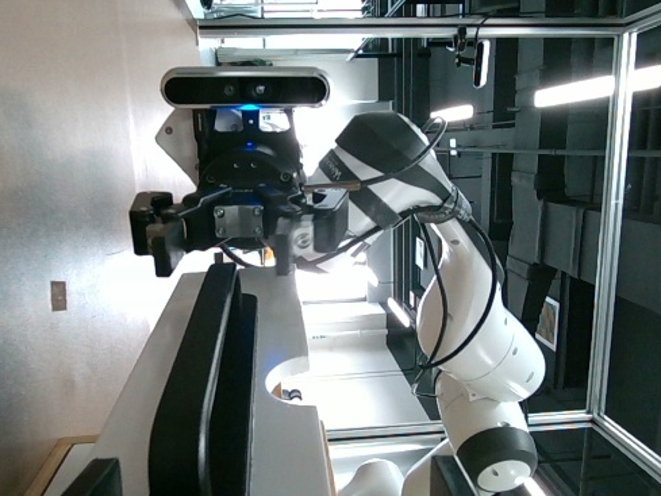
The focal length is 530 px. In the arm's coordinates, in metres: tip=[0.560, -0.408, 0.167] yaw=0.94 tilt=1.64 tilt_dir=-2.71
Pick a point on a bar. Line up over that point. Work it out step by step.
Bar: at (206, 453)
Spot straight below the gripper: (244, 470)
Error right in the image ≈ 0.012 m, ignoring height (the point only appears left of the landing spot because of the viewpoint)
Error up in the image ≈ -0.025 m, ignoring height (the point only appears above the landing spot because of the viewpoint)
Image right, in the arm's axes = (cos(yaw), sin(yaw)) = (cos(0.94), sin(0.94)) = (0.590, 0.808)
Image up, in the arm's axes = (-sin(yaw), cos(yaw)) = (-0.808, 0.590)
Move = error right * image right + error up * image up = 0.012 * (0.590, 0.808) + (-0.025) * (-0.808, 0.590) = (0.027, -0.005) m
New position = tip + move = (0.560, -0.408) + (0.027, -0.005) = (0.587, -0.413) m
Length of the move = sqrt(0.027^2 + (-0.005)^2) = 0.027 m
Lined up to begin with (within 0.02 m)? 0.027 >= 0.02, so no
